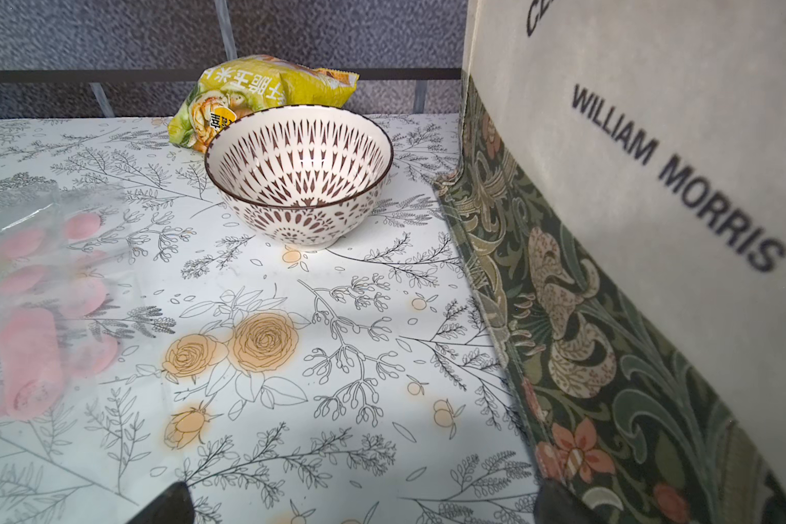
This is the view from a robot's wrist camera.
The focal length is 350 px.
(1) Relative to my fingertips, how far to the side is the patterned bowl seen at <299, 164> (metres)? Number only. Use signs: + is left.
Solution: 0.049
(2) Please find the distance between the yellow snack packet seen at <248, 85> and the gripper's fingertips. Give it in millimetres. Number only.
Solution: 308
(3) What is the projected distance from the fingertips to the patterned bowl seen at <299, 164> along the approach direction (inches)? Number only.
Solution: 8.6
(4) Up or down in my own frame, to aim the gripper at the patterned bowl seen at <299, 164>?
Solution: up
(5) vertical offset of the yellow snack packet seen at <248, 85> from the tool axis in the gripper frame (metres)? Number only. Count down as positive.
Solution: -0.111
